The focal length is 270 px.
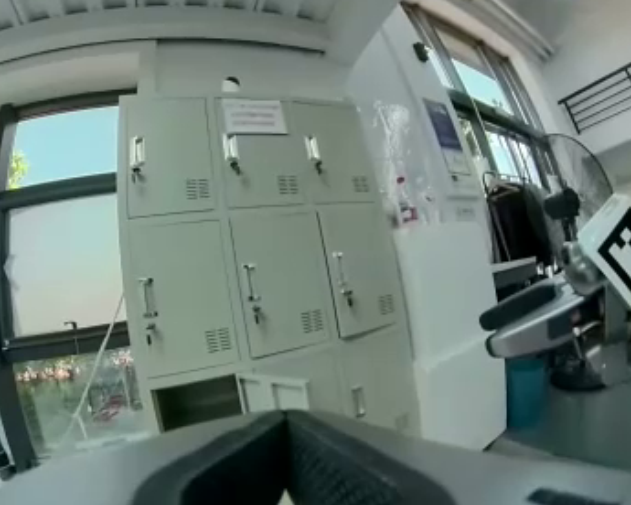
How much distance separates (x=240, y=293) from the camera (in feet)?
2.479

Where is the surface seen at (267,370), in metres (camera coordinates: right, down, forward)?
(-0.133, 0.340, 0.741)

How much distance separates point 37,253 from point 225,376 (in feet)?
4.289

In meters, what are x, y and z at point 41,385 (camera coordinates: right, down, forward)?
(-1.405, 0.665, 0.923)

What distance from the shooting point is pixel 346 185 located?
0.996 meters

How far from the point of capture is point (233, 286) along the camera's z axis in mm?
752

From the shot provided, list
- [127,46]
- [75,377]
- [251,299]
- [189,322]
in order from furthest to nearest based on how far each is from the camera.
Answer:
[127,46] > [75,377] > [251,299] > [189,322]

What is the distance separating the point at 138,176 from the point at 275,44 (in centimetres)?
150.0

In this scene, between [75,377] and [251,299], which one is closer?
[251,299]

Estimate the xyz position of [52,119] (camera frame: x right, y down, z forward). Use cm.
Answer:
(-161.1, -88.8, 121.3)

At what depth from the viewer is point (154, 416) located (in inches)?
22.91

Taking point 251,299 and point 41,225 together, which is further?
point 41,225

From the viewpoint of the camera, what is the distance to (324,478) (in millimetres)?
76

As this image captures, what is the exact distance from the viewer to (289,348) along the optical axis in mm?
783

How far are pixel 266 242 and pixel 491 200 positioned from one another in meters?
2.108

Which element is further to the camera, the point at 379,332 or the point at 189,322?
the point at 379,332

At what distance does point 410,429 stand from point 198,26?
227.3 cm

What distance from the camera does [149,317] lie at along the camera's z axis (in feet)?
2.093

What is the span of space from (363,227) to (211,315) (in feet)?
1.943

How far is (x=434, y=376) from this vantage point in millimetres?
918

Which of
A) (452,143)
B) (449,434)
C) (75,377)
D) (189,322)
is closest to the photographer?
(189,322)

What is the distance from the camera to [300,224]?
2.899ft

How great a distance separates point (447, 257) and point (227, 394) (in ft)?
3.491
